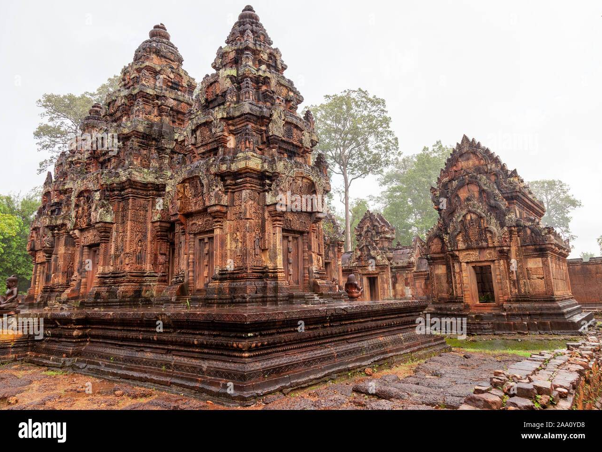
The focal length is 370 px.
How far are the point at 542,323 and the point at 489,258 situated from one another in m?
2.44

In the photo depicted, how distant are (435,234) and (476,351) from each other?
18.8 ft

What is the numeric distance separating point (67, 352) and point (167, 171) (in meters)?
6.93

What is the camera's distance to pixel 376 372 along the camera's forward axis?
6.06m

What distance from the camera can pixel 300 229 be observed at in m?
9.07

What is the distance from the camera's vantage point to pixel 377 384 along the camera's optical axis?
16.5 feet

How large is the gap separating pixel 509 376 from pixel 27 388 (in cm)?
674

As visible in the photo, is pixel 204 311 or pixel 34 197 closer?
pixel 204 311

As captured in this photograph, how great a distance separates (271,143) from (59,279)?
1236 centimetres

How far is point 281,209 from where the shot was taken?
27.6 feet

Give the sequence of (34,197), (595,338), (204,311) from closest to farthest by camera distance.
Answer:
(204,311), (595,338), (34,197)

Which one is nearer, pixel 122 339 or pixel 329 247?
pixel 122 339

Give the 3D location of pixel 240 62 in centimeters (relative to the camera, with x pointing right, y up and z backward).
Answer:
(-164, 441, -1008)

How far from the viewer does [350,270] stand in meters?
21.6

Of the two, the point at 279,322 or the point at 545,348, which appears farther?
the point at 545,348

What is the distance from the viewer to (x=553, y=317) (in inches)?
440

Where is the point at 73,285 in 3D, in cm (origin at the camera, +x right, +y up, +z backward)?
(-805, -209, -1321)

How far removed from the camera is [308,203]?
365 inches

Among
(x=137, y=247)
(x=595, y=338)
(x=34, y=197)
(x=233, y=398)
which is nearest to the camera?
(x=233, y=398)

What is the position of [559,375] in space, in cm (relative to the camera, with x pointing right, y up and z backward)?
(334, -193, -481)

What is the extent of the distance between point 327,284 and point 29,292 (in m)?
20.0

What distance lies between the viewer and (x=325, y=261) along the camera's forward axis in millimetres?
17967
